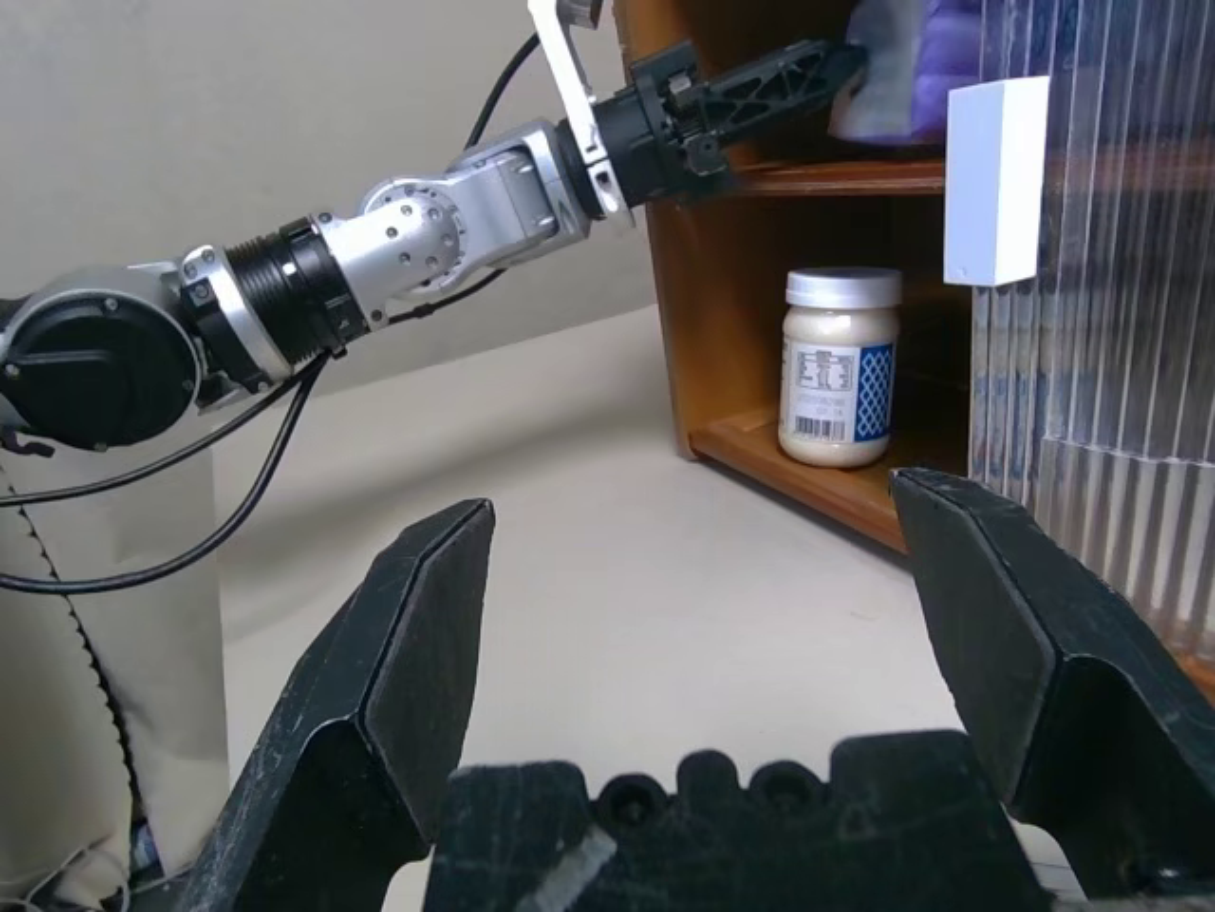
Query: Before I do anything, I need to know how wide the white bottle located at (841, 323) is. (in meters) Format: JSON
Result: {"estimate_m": 0.06}
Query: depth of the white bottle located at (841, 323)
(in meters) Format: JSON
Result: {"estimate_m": 0.35}
